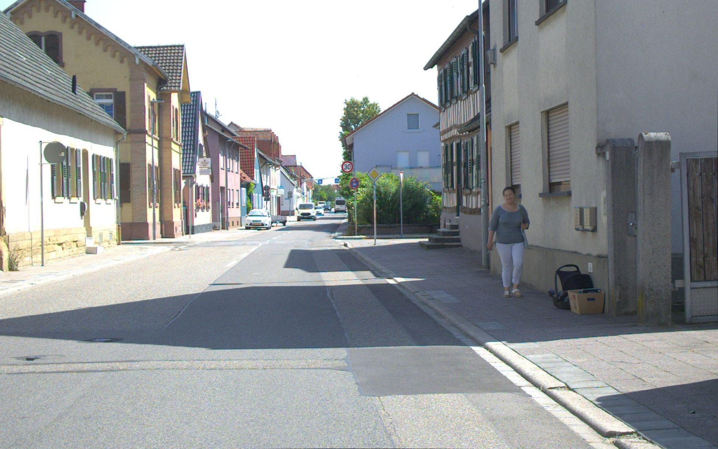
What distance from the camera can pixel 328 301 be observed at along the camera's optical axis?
64.6 ft

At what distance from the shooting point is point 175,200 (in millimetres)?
65689

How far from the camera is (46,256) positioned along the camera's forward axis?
33543 mm

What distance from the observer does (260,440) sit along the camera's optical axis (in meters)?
8.32

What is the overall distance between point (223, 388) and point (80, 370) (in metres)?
1.87

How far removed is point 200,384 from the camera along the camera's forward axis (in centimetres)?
1081

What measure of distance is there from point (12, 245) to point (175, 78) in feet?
119

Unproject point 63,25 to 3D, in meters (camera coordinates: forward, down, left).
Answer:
(59.07, -8.89, 13.50)

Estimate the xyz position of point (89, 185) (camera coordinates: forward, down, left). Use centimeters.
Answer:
(4048, -108, 845)

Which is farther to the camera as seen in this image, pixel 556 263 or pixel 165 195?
pixel 165 195

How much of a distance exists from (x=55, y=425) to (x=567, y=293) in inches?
436

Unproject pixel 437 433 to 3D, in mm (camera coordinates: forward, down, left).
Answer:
(8446, 1395, -534)

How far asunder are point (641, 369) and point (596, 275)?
5.69 meters

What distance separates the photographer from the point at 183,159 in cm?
6582

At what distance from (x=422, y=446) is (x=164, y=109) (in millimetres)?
56336

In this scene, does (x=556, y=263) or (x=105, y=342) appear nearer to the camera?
(x=105, y=342)

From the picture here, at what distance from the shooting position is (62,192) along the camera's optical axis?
3616cm

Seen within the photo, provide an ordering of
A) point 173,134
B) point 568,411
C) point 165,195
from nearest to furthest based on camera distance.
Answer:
point 568,411 → point 165,195 → point 173,134

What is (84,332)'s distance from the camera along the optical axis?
15.5 m

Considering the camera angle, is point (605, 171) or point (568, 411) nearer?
point (568, 411)

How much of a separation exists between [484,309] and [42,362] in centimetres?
685

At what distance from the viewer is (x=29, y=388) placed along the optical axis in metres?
10.8

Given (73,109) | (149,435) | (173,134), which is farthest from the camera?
(173,134)
